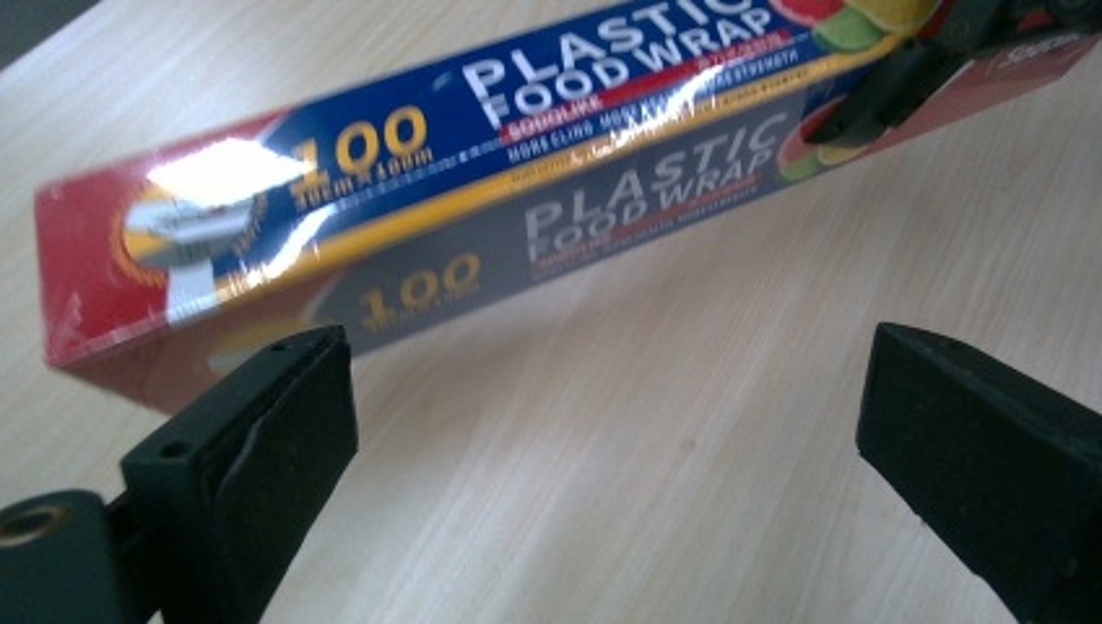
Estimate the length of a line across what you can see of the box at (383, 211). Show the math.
True size ≈ 22.7 cm
Endpoints: (44, 317), (888, 54)
Size in pixels = √((888 − 44)² + (317 − 54)²) = 884 px
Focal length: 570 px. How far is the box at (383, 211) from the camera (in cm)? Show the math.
Distance = focal length × true size / size in pixels = 570 × 22.7 / 884 = 14.6 cm
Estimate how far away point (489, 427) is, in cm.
24.5
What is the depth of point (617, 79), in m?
0.150
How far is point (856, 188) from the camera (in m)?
0.294
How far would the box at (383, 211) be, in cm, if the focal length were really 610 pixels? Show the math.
Distance = focal length × true size / size in pixels = 610 × 22.7 / 884 = 15.7 cm
